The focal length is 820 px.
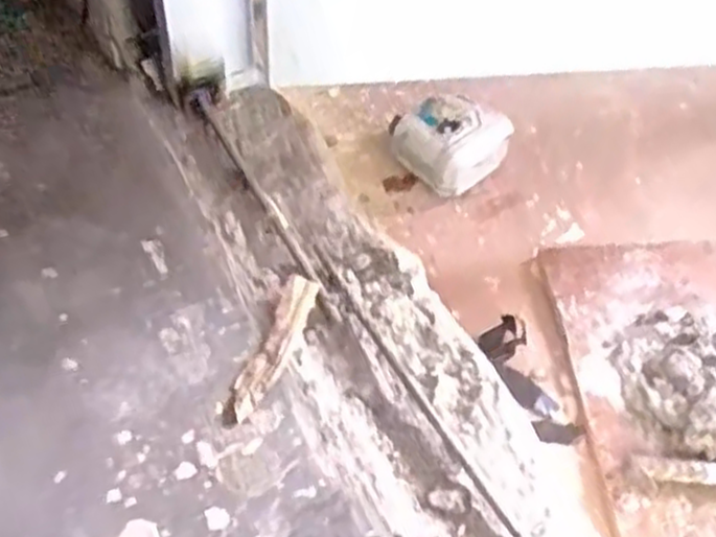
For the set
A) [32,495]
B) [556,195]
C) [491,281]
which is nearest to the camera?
[32,495]

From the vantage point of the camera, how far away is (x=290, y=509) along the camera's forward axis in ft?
2.114

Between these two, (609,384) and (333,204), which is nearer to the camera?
(333,204)

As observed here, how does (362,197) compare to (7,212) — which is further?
(362,197)

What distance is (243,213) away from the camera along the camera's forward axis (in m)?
0.914

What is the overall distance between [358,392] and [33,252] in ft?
1.360

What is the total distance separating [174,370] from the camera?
73.8cm

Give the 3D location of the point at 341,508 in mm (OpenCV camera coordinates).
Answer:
(-13, 187, 644)

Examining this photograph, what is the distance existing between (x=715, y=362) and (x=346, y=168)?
2.176 feet

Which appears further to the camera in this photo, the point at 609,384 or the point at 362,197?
the point at 362,197

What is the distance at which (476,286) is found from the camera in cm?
118.6

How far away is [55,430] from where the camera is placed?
0.692 metres

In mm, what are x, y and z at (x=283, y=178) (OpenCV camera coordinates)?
(-82, -100, 921)

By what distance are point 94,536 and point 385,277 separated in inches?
13.74

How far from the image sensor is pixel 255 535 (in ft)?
2.072

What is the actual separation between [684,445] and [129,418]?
64.9 cm

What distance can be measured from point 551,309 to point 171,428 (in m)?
0.629

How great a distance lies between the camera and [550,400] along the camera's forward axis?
1055mm

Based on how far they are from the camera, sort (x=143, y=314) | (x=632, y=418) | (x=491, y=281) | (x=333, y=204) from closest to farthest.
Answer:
(x=143, y=314) < (x=333, y=204) < (x=632, y=418) < (x=491, y=281)

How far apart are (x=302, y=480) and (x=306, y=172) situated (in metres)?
0.384

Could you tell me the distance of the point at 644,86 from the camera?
1.520m

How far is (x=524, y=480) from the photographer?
691 mm

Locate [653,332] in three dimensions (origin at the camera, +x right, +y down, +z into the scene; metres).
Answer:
(0.405, 0.088, 1.110)
